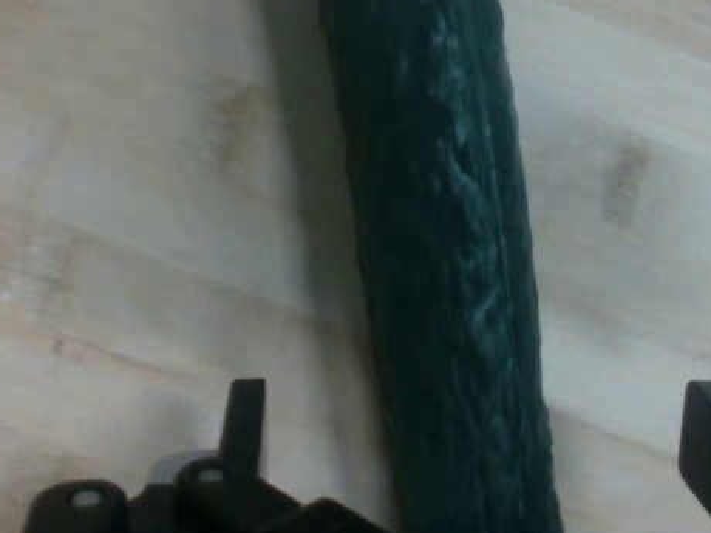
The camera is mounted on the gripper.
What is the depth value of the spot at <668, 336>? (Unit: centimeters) roughly 23.3 cm
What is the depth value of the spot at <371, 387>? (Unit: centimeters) roughly 22.2 cm
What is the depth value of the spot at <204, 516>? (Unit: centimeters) roughly 12.3 cm
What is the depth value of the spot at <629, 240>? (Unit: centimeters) roughly 23.3 cm
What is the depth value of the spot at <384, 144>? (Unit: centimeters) roughly 19.7 cm
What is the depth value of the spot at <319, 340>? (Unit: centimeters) roughly 22.0 cm
